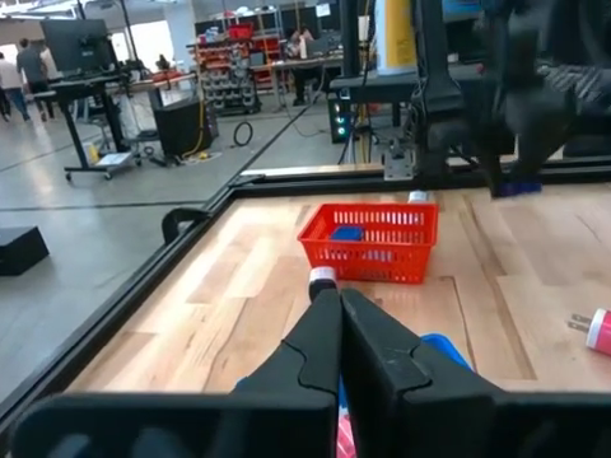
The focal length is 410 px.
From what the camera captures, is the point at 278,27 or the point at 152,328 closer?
the point at 152,328

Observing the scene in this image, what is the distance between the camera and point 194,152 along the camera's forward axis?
428.6 cm

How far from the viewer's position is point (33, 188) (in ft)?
12.943

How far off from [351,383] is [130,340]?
15.69 inches

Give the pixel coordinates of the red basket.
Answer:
[371,239]

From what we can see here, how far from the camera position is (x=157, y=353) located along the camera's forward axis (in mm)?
404

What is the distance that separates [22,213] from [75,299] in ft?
5.922

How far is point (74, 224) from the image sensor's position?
302.9 centimetres

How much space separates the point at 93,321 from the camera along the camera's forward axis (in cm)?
43.4

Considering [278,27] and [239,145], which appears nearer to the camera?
[239,145]

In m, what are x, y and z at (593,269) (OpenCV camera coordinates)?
(0.314, 0.044, 0.448)

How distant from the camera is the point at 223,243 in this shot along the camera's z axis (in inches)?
24.02

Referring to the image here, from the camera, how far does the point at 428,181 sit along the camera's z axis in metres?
0.711

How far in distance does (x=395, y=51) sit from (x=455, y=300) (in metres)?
0.804

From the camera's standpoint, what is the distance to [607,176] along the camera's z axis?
654 mm

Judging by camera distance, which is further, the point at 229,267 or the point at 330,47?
the point at 330,47

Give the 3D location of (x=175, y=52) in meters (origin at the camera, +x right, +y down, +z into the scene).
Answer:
(-1.567, -2.112, 4.915)

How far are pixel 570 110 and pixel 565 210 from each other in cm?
21.1
